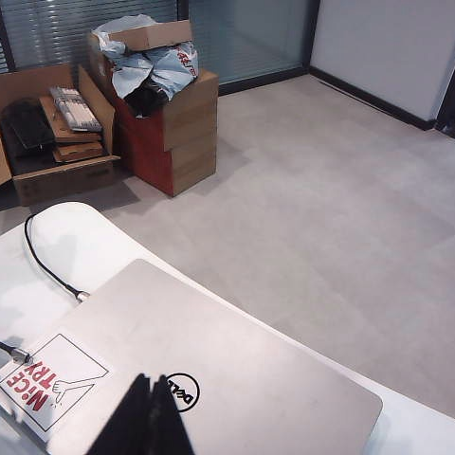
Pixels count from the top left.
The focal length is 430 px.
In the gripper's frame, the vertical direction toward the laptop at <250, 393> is down.
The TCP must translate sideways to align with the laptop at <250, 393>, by 5.9 cm right.
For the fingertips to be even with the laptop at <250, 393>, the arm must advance 21.1 cm.
